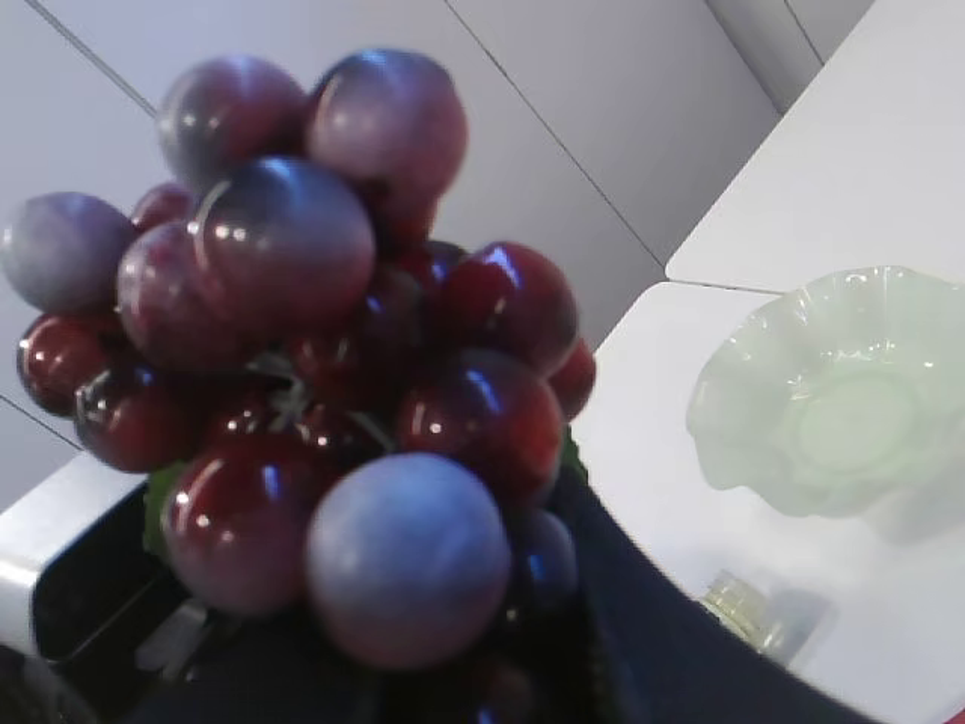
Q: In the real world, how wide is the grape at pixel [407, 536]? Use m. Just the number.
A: 0.019
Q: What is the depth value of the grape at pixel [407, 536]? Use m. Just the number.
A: 0.063
